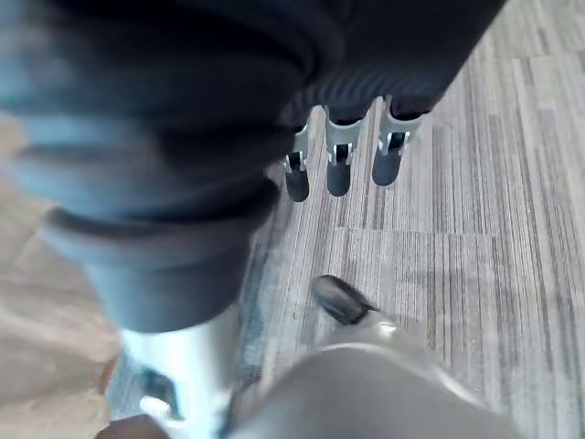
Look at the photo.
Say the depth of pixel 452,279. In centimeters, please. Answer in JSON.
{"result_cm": 52.7}

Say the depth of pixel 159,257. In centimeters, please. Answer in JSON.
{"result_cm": 9.7}

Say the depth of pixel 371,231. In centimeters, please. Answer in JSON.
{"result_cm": 60.3}

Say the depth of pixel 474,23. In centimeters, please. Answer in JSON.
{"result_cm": 6.7}

